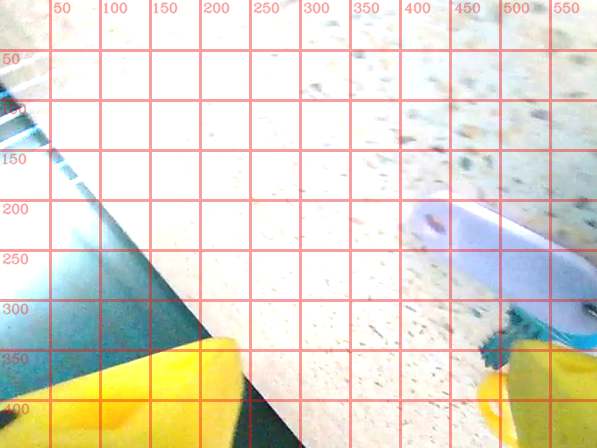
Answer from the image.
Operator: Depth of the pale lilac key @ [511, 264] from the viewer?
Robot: 0.107 meters, roughly.
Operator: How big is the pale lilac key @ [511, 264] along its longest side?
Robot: It comes to about 0.044 meters.
